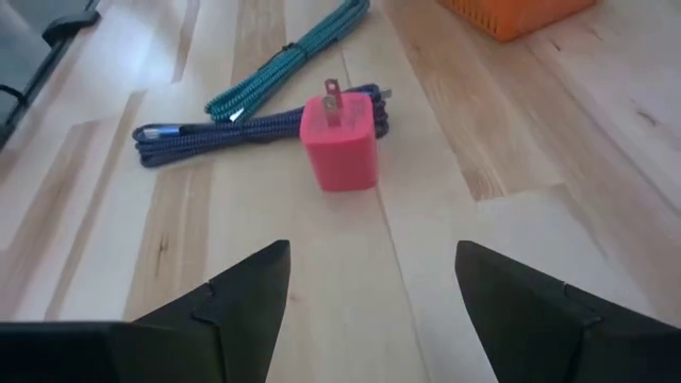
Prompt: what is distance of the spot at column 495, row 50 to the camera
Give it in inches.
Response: 9.3

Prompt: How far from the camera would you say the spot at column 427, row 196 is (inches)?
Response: 6.9

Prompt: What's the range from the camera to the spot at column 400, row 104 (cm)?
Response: 21.9

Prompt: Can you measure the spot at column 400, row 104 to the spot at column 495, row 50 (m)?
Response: 0.082

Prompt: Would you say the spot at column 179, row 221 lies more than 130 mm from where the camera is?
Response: yes

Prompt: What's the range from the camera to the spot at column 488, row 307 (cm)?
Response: 8.7

